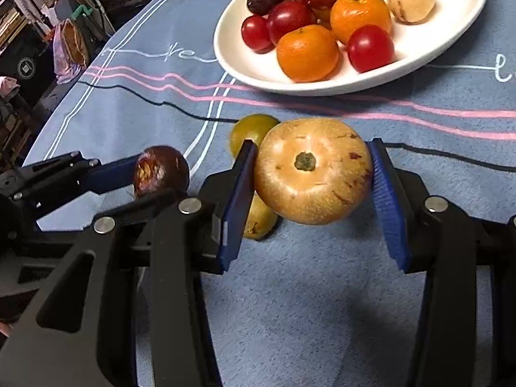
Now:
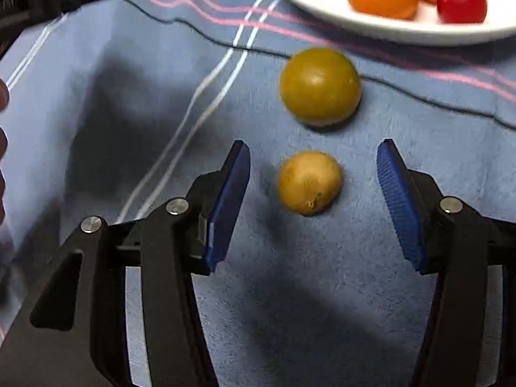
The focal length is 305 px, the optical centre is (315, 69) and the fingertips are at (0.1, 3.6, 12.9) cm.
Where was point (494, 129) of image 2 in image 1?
[404, 156]
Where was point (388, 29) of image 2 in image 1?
[310, 89]
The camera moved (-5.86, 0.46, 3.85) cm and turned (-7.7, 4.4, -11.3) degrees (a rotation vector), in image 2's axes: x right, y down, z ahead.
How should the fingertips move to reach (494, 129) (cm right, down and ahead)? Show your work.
Match in image 1: (404, 156)
Lens distortion: too large to triangulate
Estimated depth ≈ 13.0 cm
Right of the camera ≈ 8.8 cm
Down from the camera ≈ 2.9 cm
Offset = (right, down, depth) - fingertips = (8.8, 2.9, 13.0) - (0.1, 3.6, 12.9) = (8.7, -0.7, 0.1) cm
Between the fingers? no
